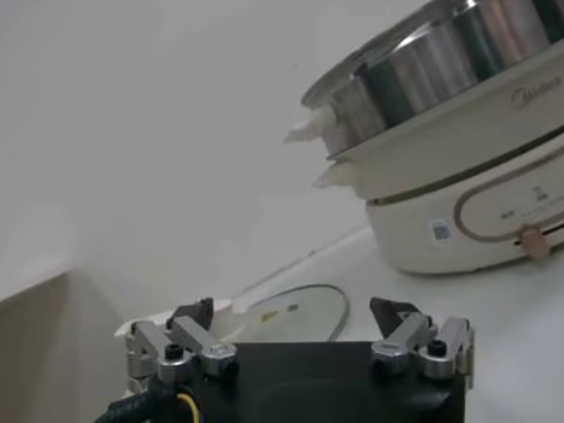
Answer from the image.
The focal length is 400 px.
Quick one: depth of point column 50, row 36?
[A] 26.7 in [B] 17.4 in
[A]
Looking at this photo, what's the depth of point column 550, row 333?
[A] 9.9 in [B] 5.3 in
[A]
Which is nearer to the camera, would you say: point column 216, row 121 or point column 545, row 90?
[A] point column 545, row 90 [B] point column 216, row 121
[A]
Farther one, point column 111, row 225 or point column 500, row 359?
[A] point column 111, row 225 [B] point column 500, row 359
[A]
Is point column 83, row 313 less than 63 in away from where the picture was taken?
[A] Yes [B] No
[A]
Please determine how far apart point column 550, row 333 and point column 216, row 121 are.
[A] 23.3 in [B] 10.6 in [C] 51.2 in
[A]
